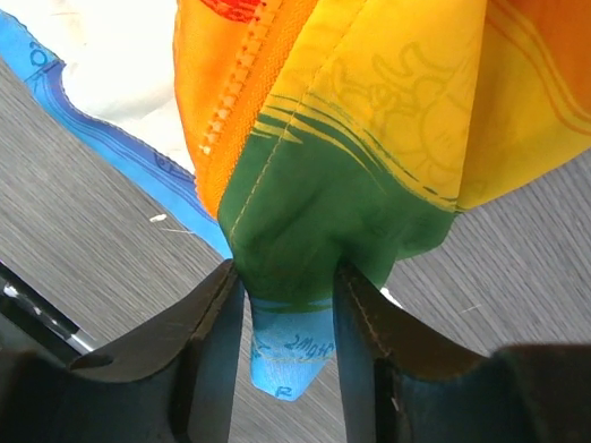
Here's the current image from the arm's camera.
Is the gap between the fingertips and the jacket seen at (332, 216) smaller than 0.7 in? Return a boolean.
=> false
